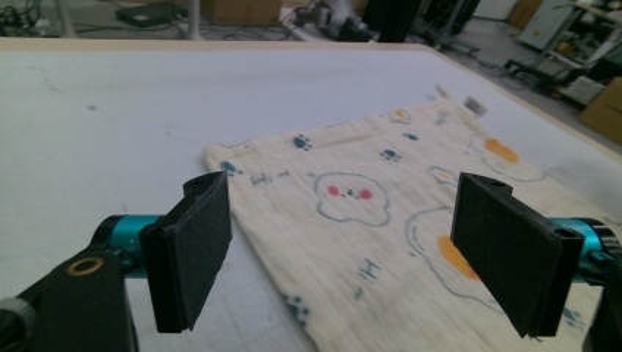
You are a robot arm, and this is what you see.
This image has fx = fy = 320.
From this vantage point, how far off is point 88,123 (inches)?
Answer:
8.4 inches.
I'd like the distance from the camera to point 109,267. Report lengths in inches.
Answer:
2.4 inches.
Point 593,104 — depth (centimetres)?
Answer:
246.8 centimetres.
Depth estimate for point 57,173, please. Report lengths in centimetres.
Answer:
17.7 centimetres.
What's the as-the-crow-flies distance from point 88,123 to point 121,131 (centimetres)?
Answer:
2.1 centimetres.
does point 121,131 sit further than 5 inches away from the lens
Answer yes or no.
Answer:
Yes.
